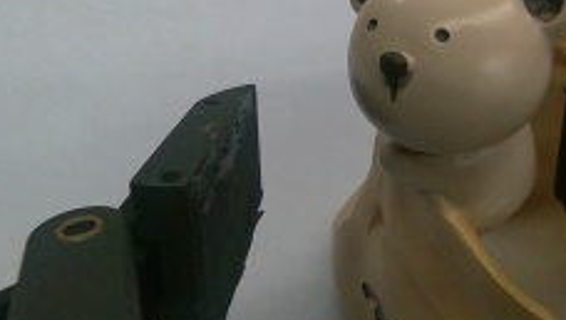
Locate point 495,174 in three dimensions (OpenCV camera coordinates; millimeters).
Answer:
(27, 2, 66)

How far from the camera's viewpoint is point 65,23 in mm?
207

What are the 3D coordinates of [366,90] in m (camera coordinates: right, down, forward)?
(0.010, -0.008, 0.061)

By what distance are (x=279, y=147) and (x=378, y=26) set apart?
117 millimetres

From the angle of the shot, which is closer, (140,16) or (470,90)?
(470,90)

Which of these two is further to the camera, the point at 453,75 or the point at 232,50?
the point at 232,50

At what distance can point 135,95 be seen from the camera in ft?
0.619

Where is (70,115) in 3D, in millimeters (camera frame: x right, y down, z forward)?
(-68, -15, 185)

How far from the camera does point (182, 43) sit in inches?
7.90

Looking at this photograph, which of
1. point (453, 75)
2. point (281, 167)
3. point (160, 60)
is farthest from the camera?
point (160, 60)

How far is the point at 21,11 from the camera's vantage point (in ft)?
0.694

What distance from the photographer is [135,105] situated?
18.6cm

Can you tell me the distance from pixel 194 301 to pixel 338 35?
143 mm

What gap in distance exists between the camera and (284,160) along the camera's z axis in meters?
0.173

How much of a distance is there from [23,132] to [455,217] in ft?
0.510

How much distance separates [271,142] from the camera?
17.7cm

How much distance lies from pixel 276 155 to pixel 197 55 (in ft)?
0.170

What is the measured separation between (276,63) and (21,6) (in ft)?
0.330

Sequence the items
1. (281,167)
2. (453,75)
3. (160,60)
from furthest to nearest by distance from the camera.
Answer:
(160,60), (281,167), (453,75)

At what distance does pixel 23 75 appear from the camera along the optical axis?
194 mm

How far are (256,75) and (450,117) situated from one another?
0.136 m

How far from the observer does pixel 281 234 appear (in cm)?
16.0
